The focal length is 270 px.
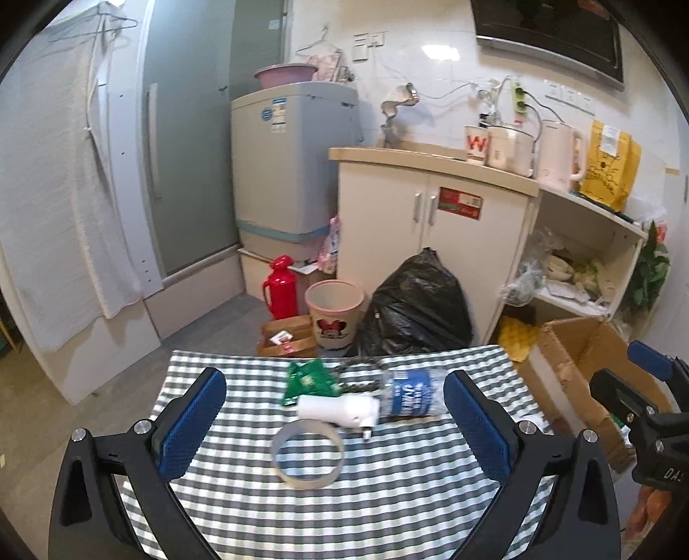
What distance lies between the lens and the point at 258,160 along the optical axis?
3.219 ft

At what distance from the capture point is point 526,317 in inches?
40.09

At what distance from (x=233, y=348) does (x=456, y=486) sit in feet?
3.52

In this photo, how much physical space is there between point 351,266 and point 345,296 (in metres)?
0.13

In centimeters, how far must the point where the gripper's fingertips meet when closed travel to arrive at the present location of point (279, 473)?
20.0

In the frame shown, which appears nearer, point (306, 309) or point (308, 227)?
point (308, 227)

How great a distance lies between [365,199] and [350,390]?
29.72 inches

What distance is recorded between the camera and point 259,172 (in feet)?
3.31

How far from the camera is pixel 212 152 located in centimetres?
101.1

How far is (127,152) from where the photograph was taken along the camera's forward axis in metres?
0.68

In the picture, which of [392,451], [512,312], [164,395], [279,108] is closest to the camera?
[392,451]

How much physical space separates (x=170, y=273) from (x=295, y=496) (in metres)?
1.17

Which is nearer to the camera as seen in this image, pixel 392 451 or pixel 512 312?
pixel 392 451

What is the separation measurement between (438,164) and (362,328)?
24.37 inches

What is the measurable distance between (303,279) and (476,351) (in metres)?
0.85

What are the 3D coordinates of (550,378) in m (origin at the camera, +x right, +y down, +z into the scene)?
(0.314, 0.119, 0.277)

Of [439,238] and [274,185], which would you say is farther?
[274,185]

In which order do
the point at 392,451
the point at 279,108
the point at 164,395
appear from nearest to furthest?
1. the point at 392,451
2. the point at 164,395
3. the point at 279,108

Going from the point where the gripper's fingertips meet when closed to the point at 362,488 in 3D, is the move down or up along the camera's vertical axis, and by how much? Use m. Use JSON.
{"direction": "down", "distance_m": 0.174}

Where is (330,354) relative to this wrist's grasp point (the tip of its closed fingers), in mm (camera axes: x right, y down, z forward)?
(-16, 209, 954)

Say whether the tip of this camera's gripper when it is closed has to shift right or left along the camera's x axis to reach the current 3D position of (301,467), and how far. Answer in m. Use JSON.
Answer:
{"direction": "left", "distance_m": 0.037}

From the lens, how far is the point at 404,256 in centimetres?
94.3

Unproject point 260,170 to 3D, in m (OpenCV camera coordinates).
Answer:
(-0.310, -0.527, 1.001)

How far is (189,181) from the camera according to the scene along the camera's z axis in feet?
3.25

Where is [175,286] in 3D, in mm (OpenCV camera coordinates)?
(-759, -45, 1111)

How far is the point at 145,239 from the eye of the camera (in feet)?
2.95

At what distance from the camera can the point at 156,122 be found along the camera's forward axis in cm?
72.3
